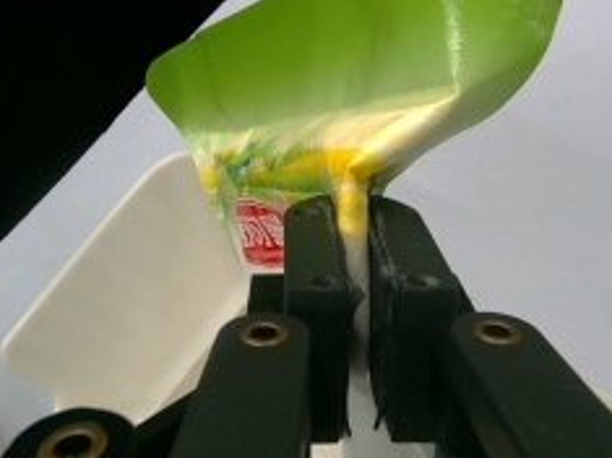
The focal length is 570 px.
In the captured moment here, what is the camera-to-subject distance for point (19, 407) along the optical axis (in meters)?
0.351

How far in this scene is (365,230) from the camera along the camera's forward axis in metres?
0.098

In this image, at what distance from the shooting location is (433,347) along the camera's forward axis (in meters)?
0.078

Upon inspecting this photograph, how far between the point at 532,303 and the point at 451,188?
76mm

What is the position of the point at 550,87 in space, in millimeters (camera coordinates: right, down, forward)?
(129, -75, 296)

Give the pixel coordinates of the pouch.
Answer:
(376,61)

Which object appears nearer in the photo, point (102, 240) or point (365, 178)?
point (365, 178)

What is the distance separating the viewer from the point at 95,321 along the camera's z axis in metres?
0.258

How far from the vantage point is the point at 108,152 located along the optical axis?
17.35 inches

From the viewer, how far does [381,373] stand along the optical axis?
83 millimetres

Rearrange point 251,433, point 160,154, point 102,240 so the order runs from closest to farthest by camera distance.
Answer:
point 251,433 < point 102,240 < point 160,154

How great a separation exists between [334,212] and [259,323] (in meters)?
0.036

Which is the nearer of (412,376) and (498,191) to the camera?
(412,376)

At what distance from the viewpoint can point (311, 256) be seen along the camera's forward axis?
8.6cm

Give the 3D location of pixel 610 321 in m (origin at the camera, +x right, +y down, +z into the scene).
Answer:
(0.123, 0.037, 0.225)

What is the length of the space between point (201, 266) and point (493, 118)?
173 millimetres

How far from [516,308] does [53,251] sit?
320mm

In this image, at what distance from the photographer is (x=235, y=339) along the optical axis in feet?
0.232
